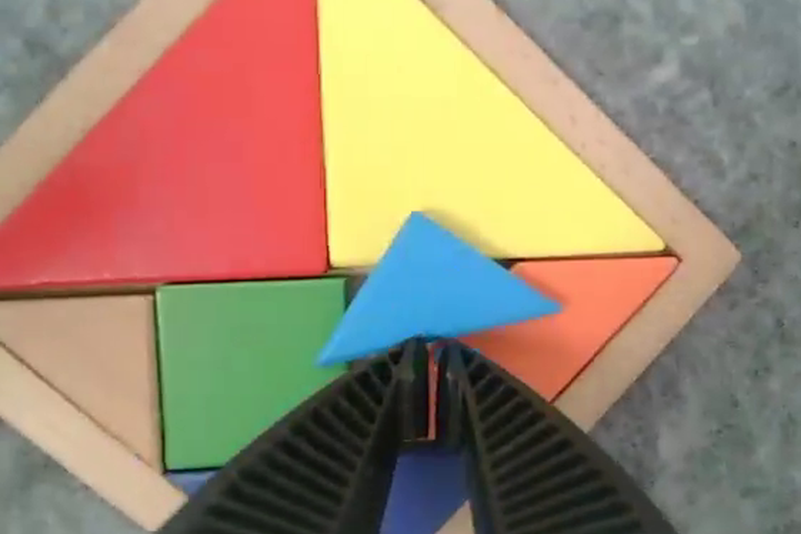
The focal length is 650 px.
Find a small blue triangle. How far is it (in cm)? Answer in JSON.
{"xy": [429, 287], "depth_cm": 13.1}
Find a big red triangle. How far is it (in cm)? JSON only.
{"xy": [200, 157], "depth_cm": 12.7}
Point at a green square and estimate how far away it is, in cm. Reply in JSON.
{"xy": [252, 364], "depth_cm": 13.1}
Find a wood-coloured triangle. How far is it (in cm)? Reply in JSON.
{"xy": [80, 359], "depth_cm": 12.8}
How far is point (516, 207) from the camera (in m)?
0.135
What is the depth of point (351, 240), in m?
0.131
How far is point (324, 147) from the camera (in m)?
0.130
